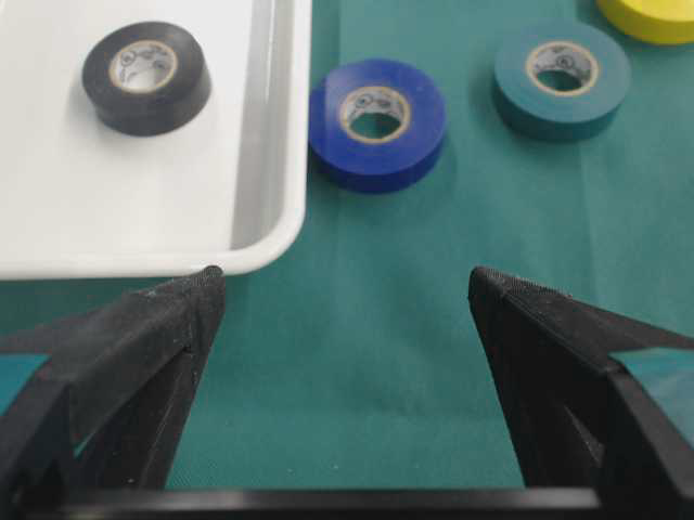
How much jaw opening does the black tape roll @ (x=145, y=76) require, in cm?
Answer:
The black tape roll @ (x=145, y=76): about 6.5 centimetres.
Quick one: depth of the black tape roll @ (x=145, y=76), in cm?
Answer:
It's about 39.3 centimetres away.
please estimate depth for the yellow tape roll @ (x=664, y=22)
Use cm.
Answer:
Depth: 37.5 centimetres.
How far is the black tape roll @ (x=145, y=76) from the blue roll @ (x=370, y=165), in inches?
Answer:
Estimated: 5.8 inches.
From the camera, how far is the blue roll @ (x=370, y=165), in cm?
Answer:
Somewhere near 34.3 centimetres.
